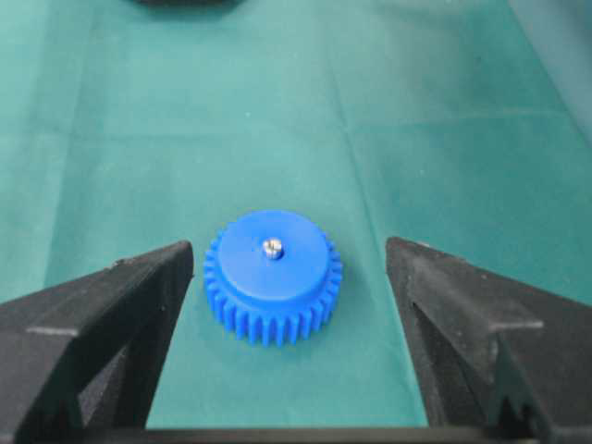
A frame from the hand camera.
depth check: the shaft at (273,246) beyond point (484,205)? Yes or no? No
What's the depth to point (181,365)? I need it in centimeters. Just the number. 38.7
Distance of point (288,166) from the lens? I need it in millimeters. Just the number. 509
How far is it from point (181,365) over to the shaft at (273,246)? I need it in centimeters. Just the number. 9.7
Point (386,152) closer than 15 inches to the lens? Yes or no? No
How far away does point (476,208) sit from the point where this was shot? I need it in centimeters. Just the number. 48.7
